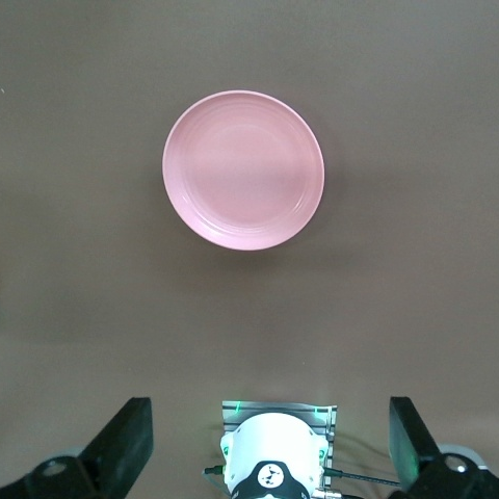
### Does reaching the pink plate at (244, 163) mean moving the hand left or right?
Left

### Gripper-frame vertical error to the pink plate?
Up 14.6 cm

### how far in front of the tool tip is the pink plate, along the approach
Approximately 36.2 cm

